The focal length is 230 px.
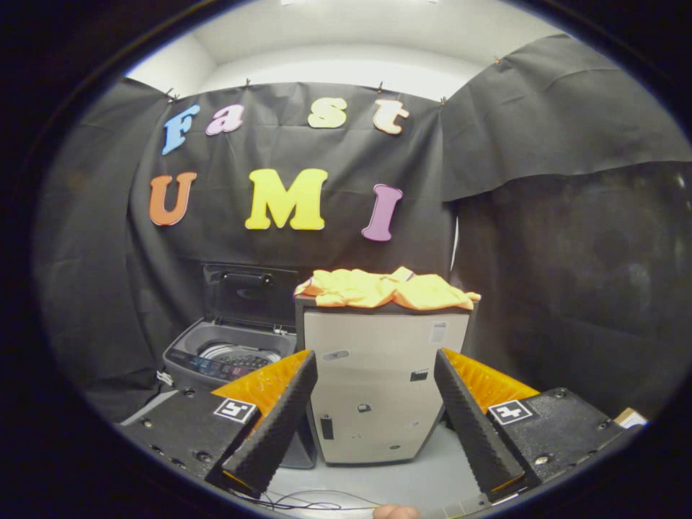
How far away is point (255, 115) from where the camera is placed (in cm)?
93.6

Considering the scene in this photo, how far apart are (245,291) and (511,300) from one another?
0.90 meters

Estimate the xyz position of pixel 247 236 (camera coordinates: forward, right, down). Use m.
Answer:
(1.004, -0.460, -0.123)

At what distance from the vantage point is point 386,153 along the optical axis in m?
1.01

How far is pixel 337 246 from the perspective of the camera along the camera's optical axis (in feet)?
3.40

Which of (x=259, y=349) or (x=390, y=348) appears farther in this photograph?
(x=259, y=349)

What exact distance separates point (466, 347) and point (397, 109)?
4.212 ft

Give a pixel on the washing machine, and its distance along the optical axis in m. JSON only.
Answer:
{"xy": [231, 356], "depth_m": 0.633}

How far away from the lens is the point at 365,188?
1.01 m

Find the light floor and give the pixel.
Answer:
(375, 484)

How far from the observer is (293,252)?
1.02 metres

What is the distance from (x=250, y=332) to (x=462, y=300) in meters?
0.64

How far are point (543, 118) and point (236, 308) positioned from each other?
1205 mm

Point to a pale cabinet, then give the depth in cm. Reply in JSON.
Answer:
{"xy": [383, 382], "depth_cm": 47.4}

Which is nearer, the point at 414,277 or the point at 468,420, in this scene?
the point at 468,420

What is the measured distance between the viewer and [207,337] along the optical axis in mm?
658

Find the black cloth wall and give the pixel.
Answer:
(94, 289)

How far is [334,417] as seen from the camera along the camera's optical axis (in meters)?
0.50

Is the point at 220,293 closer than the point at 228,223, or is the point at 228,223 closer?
the point at 220,293

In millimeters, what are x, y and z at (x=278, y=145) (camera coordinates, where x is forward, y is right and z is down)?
(966, -350, -629)

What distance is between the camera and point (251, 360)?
2.061ft
